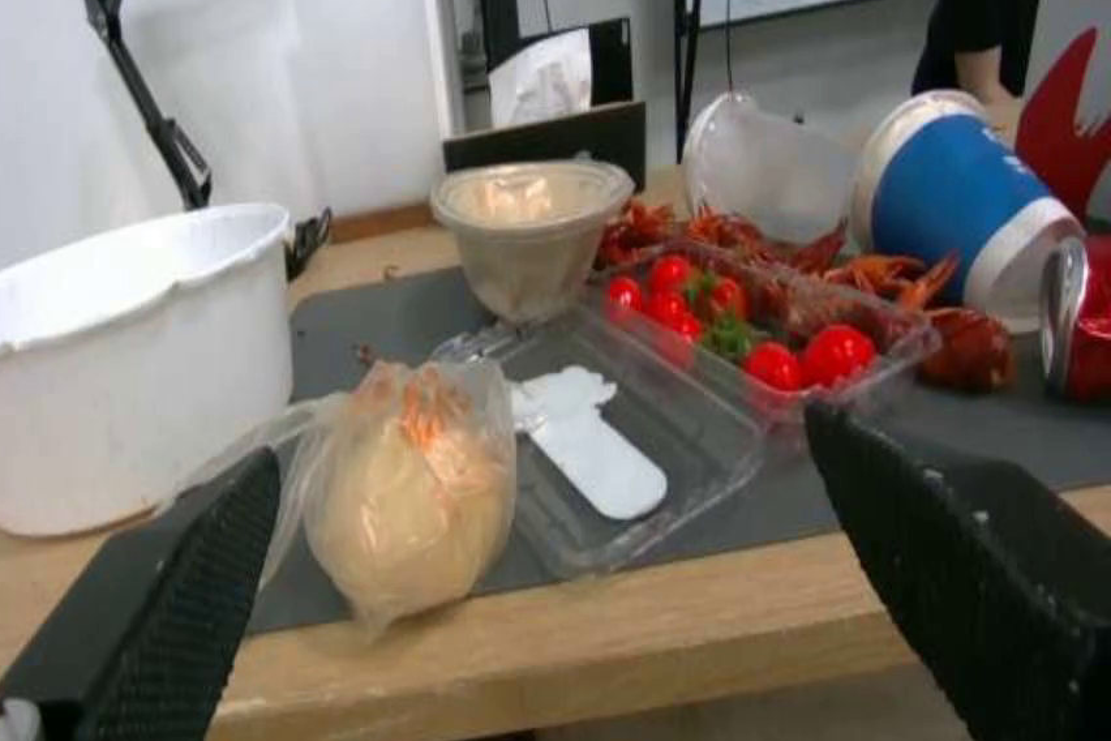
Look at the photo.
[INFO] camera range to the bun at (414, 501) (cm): 23
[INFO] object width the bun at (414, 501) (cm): 8
